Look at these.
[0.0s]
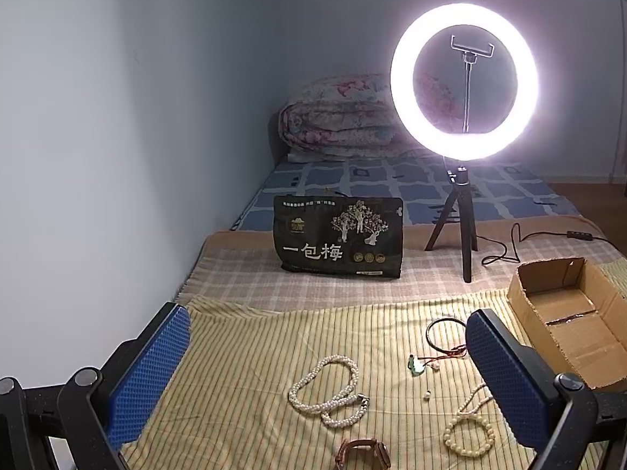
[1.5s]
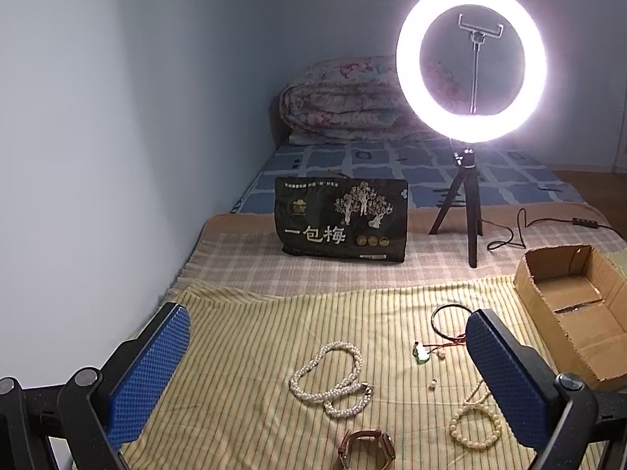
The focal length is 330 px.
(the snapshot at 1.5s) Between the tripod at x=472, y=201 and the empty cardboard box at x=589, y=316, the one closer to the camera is the empty cardboard box.
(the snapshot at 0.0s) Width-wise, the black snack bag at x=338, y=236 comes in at 14.6 cm.
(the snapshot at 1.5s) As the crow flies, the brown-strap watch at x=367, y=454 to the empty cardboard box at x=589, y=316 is 39.4 cm.
